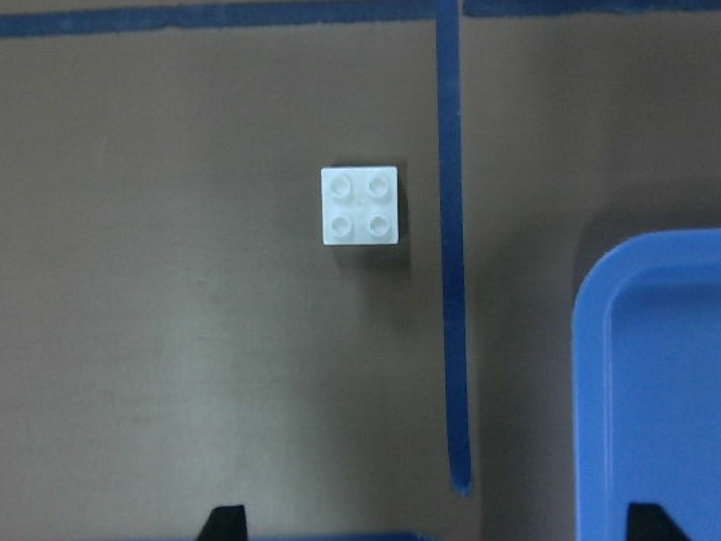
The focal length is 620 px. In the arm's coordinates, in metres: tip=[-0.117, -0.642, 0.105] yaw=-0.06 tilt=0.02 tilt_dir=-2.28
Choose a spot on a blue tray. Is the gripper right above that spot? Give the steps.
Blue tray: pixel (696, 326)
Where the gripper would land: (422, 386)
Offset right in the picture ≈ 0.118 m
Offset up in the picture ≈ 0.026 m
Picture right, in the arm's axes = (cos(yaw), sin(yaw)) = (cos(-0.06), sin(-0.06)) = (0.998, -0.060)
Picture up, in the arm's axes = (-sin(yaw), cos(yaw)) = (0.060, 0.998)
Move = offset right × picture right + offset up × picture up = 0.118 × (0.998, -0.060) + 0.026 × (0.060, 0.998) = (0.119, 0.019) m
New position = tip + move = (-0.117, -0.642) + (0.119, 0.019) = (0.002, -0.623) m
Distance to move = √(0.119² + 0.019²) = 0.121 m
Lined up (within 0.02 m)? 0.121 ≥ 0.02, so no
